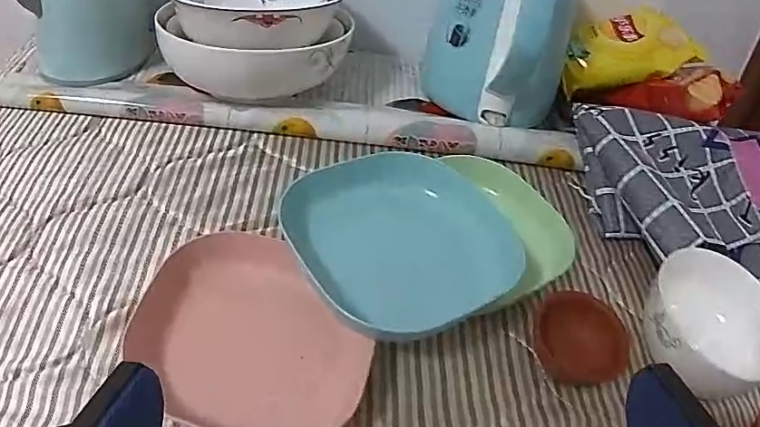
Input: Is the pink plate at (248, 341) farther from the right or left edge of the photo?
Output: Right.
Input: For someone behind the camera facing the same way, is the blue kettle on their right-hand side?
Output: Yes.
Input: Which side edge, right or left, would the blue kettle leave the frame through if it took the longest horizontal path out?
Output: Left.
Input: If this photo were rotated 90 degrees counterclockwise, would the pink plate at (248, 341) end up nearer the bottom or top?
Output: Bottom.
